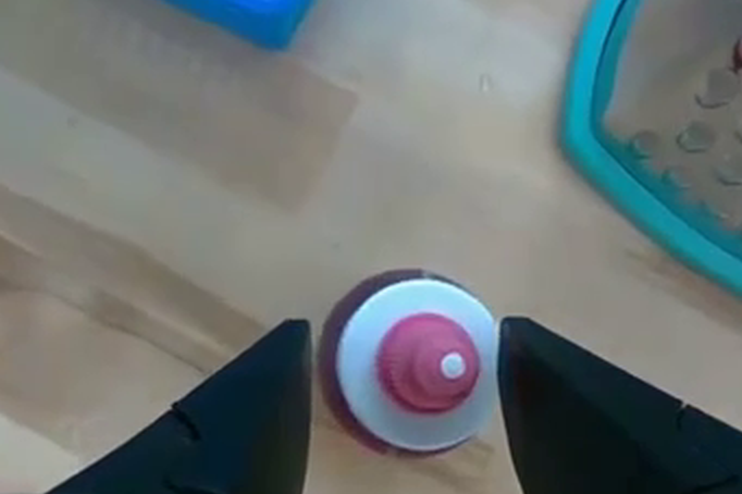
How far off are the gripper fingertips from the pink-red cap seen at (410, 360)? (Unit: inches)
Roughly 0.6 in
